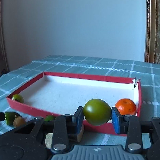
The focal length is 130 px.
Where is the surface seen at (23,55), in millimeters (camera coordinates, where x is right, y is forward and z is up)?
(-514, 1061, 212)

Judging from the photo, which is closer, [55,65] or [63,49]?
[55,65]

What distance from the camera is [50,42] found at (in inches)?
38.08

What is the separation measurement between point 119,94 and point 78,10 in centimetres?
74.1

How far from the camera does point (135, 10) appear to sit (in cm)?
72.5

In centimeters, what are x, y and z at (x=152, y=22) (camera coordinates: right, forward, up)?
(45.7, 67.0, 37.9)

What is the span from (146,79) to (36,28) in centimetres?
90.9

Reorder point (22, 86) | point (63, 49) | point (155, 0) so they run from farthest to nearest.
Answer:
point (63, 49) → point (155, 0) → point (22, 86)

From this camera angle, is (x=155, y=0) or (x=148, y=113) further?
(x=155, y=0)

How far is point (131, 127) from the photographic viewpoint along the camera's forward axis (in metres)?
0.074

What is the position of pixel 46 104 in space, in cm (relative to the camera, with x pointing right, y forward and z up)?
(-8.6, 31.7, -6.2)

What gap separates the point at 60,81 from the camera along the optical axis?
0.426 m

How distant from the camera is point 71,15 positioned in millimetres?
852

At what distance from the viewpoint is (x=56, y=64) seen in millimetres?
635

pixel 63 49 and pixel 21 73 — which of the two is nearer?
pixel 21 73

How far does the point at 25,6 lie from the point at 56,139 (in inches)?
45.26

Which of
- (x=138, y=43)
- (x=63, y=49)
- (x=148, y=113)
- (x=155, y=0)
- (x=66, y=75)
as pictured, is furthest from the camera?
(x=63, y=49)

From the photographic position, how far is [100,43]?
2.894 ft

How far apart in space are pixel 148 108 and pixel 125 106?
0.080 metres

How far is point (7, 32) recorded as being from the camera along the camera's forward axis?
99.5cm

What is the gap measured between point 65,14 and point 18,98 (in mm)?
772

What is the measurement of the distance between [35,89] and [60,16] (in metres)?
0.693

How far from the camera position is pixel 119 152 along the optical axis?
51 millimetres
